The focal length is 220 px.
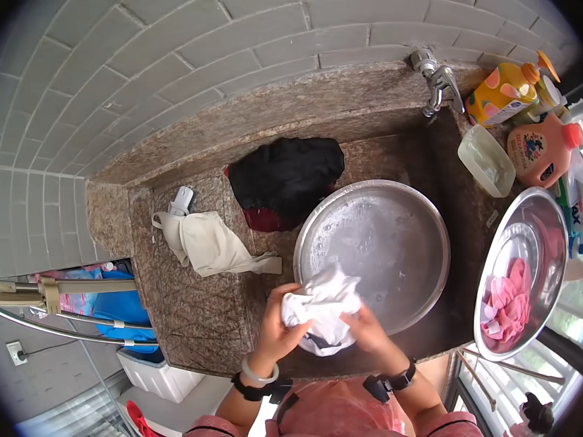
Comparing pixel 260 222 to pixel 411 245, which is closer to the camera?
pixel 411 245

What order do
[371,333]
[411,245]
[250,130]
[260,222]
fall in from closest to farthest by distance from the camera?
[371,333] < [250,130] < [411,245] < [260,222]

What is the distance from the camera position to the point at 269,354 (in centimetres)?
30.3

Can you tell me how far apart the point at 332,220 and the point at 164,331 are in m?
0.59

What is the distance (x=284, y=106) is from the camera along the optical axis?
13.72 inches

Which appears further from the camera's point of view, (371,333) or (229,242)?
(229,242)

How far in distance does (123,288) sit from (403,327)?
2.623ft

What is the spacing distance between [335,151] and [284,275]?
1.223 feet

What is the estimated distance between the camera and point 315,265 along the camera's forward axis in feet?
1.87

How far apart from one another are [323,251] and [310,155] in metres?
0.24

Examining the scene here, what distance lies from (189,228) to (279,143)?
29.8cm

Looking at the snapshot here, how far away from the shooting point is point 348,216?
1.796ft

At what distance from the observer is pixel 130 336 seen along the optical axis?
1.822 feet

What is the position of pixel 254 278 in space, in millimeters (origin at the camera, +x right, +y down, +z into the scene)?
(-102, 167, 601)

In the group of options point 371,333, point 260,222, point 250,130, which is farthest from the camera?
point 260,222

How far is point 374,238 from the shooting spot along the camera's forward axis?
0.54 m

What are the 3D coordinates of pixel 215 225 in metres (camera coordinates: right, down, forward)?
(-0.189, 0.018, 0.539)

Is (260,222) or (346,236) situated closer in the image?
(346,236)

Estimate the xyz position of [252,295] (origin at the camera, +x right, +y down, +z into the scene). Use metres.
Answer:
(-0.104, 0.205, 0.567)

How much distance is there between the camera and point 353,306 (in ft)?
1.14

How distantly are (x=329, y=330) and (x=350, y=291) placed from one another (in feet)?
0.24

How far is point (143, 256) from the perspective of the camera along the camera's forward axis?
54.9 centimetres

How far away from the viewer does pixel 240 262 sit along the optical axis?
20.91 inches
